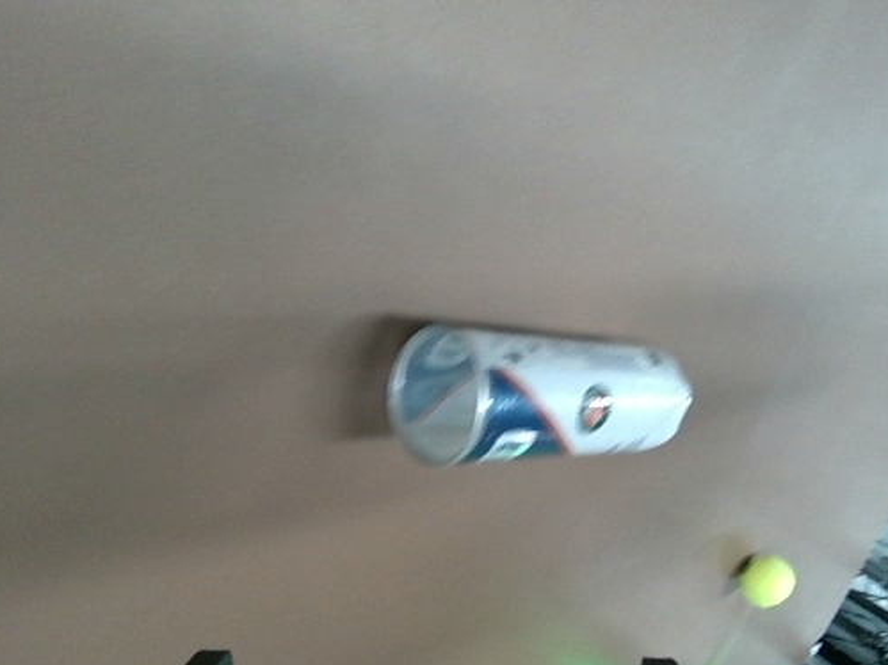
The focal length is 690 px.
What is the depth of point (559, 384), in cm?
38.5
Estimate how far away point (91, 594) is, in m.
0.33
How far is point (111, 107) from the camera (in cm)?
24.8
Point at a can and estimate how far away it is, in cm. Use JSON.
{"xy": [477, 395], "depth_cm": 34.6}
